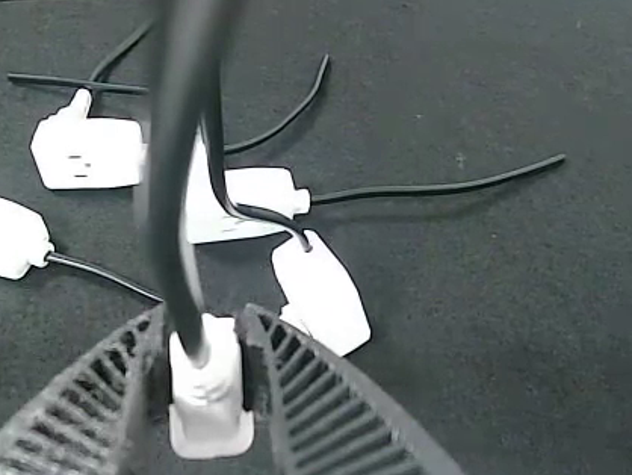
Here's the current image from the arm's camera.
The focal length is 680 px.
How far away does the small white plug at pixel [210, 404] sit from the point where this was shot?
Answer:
123 millimetres
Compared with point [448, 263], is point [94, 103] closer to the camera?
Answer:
No
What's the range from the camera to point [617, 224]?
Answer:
301 millimetres
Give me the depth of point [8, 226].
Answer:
276 millimetres
